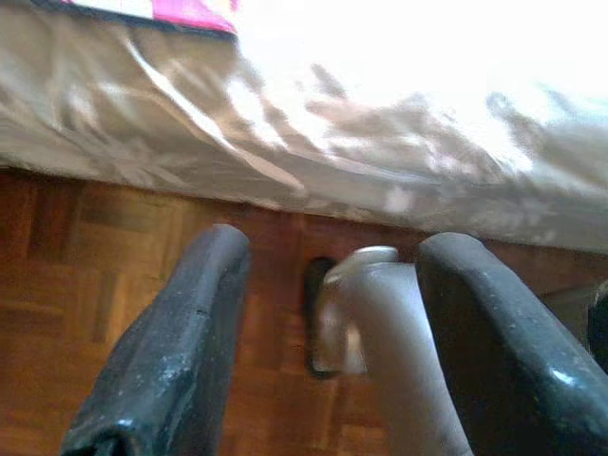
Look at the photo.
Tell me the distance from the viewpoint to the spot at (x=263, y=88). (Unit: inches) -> Maybe 10.1 in.
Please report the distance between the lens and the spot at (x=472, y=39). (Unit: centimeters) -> Somewhere near 24.6 cm.
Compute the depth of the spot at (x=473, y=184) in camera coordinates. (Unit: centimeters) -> It's 30.1 cm away.
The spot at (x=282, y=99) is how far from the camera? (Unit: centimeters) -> About 25.9 cm from the camera.
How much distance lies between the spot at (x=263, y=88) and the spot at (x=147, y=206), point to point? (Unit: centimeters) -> Estimated: 49.9 cm.
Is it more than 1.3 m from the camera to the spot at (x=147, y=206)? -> no
